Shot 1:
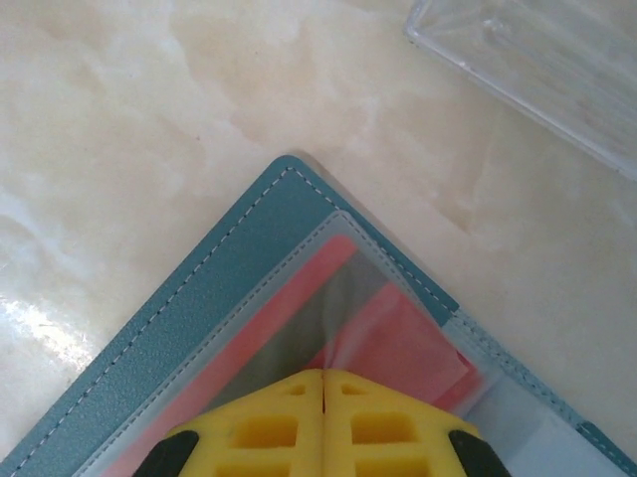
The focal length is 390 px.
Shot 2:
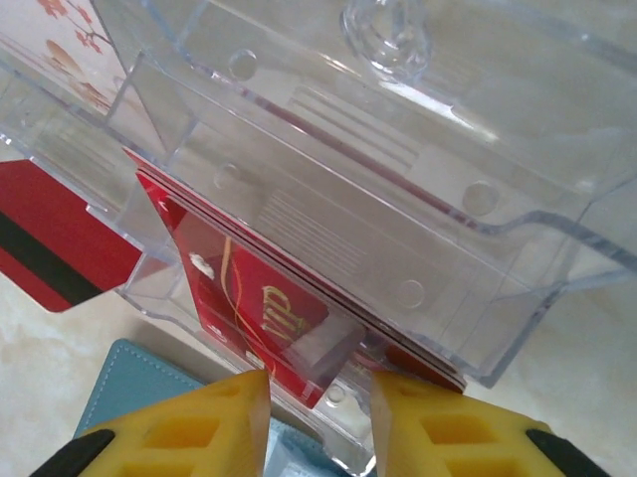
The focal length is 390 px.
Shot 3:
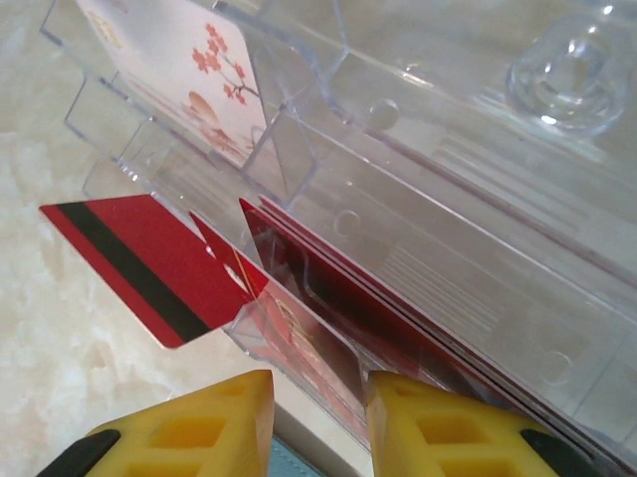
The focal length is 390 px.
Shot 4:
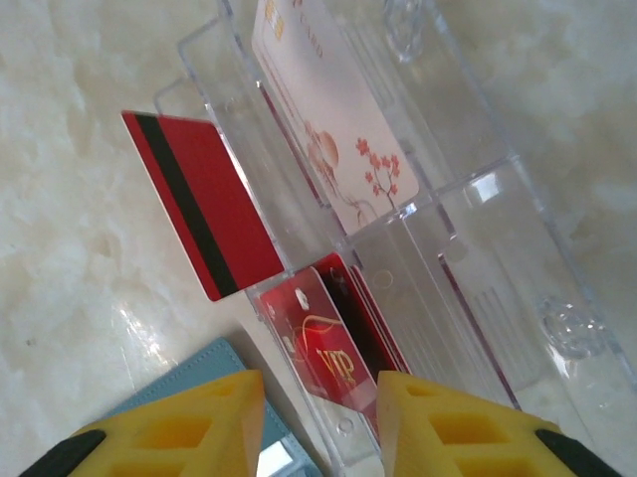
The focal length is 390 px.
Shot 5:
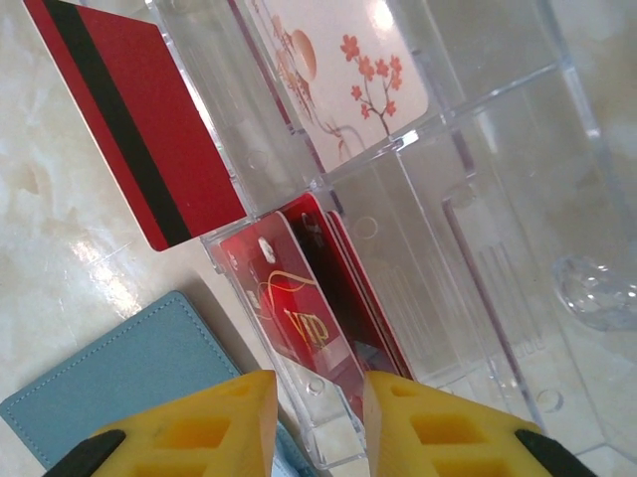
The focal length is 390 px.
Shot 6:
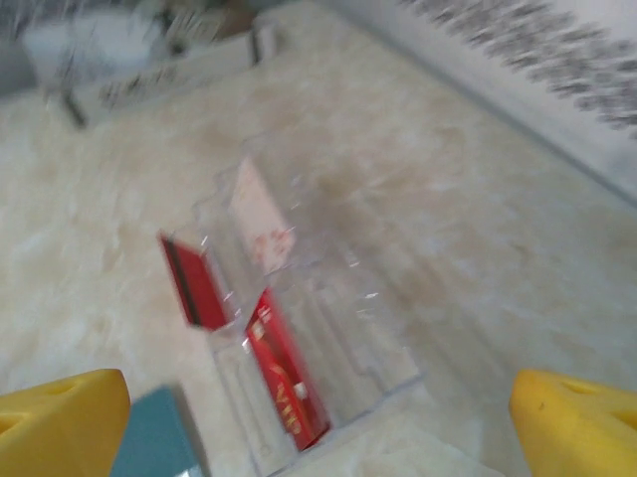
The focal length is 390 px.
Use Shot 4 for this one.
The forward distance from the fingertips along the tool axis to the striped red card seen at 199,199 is ninety-two millimetres.
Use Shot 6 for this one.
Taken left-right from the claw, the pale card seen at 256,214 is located forty-two millimetres to the left.
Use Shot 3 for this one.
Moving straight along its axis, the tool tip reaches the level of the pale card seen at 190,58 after thirty-five millimetres.
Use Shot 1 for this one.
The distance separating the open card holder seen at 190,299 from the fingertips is thirty-eight millimetres.
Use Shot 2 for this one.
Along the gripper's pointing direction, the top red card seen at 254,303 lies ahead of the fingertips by fifteen millimetres.
